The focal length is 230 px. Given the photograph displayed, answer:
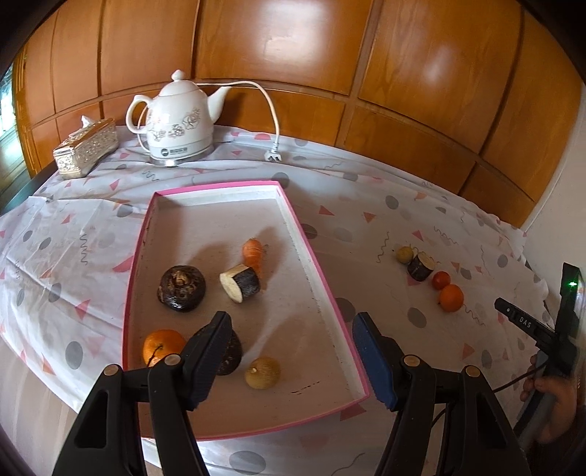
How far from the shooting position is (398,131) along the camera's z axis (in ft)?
1.410

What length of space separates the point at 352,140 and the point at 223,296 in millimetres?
459

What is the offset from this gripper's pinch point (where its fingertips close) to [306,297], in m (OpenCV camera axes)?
(0.016, 0.009, 0.100)

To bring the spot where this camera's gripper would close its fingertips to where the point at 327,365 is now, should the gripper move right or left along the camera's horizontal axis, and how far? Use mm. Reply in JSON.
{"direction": "right", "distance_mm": 33}

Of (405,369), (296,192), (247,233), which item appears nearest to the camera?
(405,369)

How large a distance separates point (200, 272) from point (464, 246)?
1.627 ft

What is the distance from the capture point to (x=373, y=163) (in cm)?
48.2

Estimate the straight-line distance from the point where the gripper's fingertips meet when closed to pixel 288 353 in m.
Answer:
0.077

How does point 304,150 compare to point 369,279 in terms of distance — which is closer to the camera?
point 369,279

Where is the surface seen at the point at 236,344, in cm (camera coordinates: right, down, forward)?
(-4.4, 7.1, 16.6)

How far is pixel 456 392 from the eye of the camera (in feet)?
0.183

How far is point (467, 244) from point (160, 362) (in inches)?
21.15

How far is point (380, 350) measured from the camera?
0.262 ft

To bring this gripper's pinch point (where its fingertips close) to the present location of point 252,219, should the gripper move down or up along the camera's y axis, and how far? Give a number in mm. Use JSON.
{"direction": "up", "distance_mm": 83}

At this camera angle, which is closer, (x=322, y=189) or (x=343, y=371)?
(x=343, y=371)

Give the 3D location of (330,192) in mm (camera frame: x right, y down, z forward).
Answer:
(69, -111, 383)

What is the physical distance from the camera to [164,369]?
6.4 cm

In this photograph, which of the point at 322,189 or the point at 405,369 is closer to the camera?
the point at 405,369

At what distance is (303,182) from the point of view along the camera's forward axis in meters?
0.372

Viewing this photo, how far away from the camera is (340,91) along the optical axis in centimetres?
39.0

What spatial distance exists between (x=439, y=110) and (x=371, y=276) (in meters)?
0.452

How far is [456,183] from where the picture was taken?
0.484 meters

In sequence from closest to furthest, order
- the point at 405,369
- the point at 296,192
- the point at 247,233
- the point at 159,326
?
the point at 405,369, the point at 159,326, the point at 247,233, the point at 296,192

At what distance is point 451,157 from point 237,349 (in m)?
0.628

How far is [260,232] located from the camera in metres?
0.284

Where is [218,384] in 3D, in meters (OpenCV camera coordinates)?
(-0.060, 0.107, 0.158)
